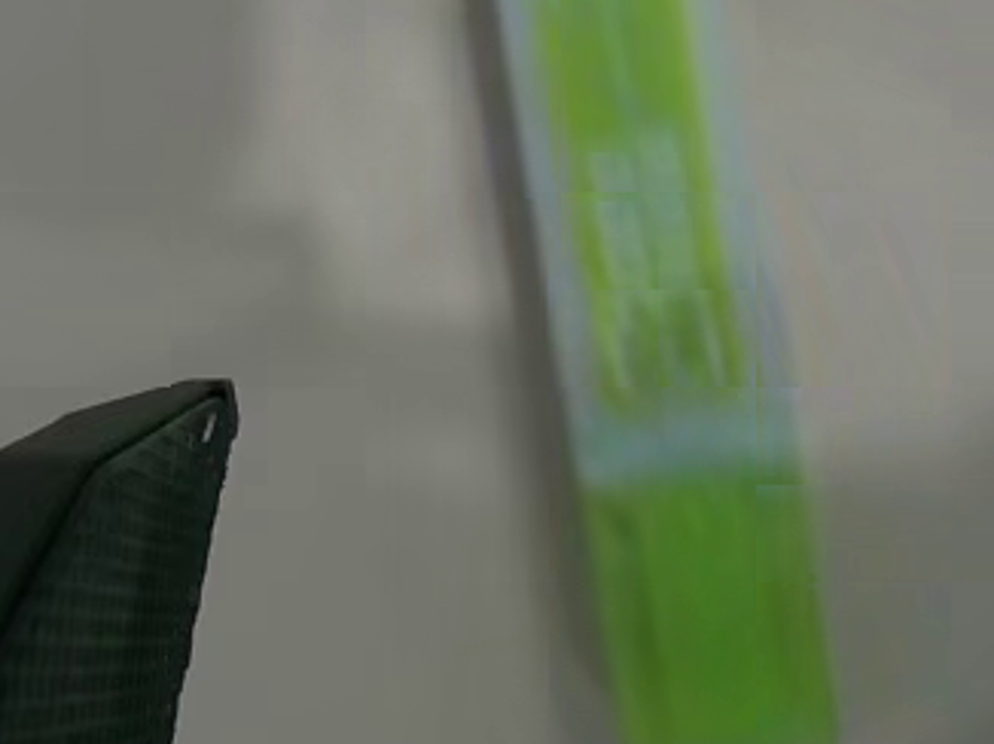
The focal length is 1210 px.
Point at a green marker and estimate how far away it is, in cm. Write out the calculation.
Pixel: (657, 282)
Opposite edges: (546, 305), (760, 268)
Size in pixels = sqrt((760 - 546)**2 + (305 - 268)**2) = 217 px
Real size ~ 2.7 cm
Depth = focal length * real size / size in pixels = 1210 * 2.7 / 217 = 15.1 cm
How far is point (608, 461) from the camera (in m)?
0.15
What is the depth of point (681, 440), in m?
0.15
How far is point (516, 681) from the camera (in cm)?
15.4
